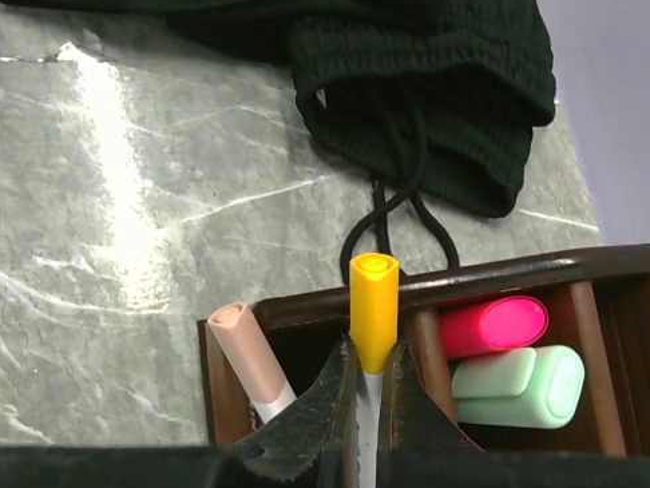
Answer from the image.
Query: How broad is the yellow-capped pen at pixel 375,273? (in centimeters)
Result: about 1.2 cm
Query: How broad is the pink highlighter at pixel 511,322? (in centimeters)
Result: about 1.4 cm
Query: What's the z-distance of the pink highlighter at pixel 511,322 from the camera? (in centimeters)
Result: about 15.5 cm
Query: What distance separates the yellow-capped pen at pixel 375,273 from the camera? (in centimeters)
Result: about 12.9 cm
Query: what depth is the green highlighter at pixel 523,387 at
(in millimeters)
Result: about 142 mm
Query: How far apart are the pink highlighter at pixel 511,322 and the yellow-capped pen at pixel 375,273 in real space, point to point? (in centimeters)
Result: about 4.9 cm
